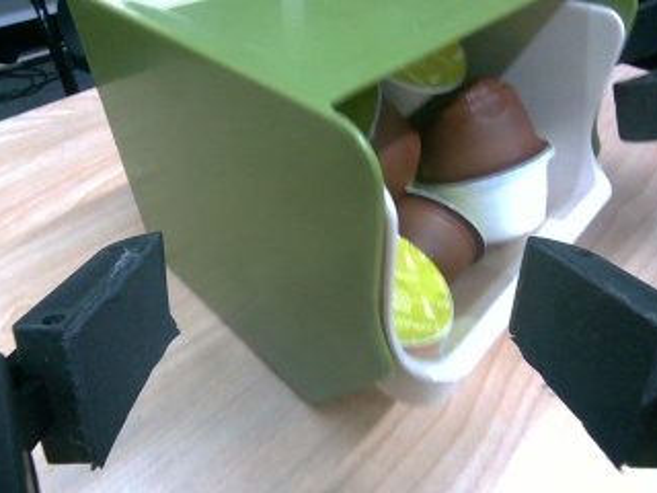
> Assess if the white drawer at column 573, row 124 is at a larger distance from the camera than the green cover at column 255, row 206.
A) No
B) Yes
B
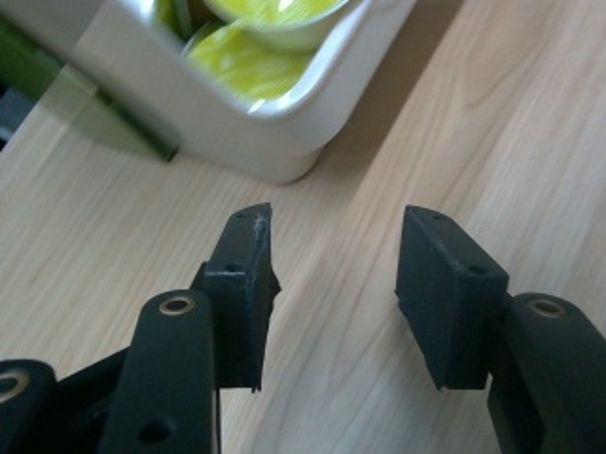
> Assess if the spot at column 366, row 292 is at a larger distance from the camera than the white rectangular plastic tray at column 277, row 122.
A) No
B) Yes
B
